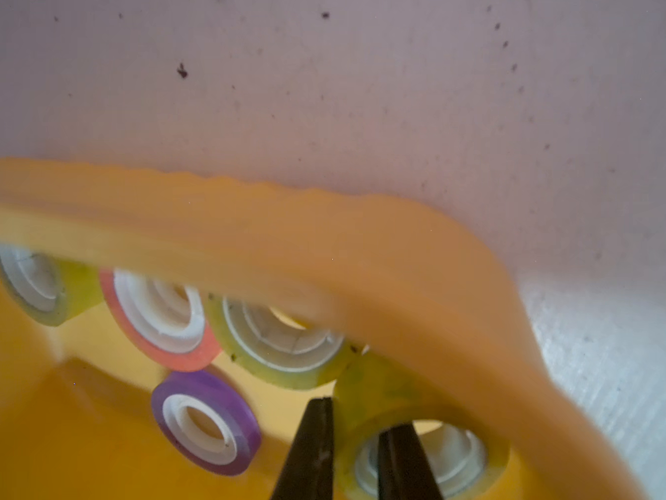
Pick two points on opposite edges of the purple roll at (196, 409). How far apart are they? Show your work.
True size ≈ 5.5 cm
Opposite edges: (165, 378), (250, 464)
Size in pixels = √((250 - 165)² + (464 - 378)²) = 121 px
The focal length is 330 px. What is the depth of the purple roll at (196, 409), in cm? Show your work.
Distance = focal length × true size / size in pixels = 330 × 5.5 / 121 = 15.0 cm
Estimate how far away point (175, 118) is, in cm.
11.1
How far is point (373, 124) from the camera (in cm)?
9.1
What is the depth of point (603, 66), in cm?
7.1
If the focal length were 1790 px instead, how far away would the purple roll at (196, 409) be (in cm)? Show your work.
Distance = focal length × true size / size in pixels = 1790 × 5.5 / 121 = 81.4 cm
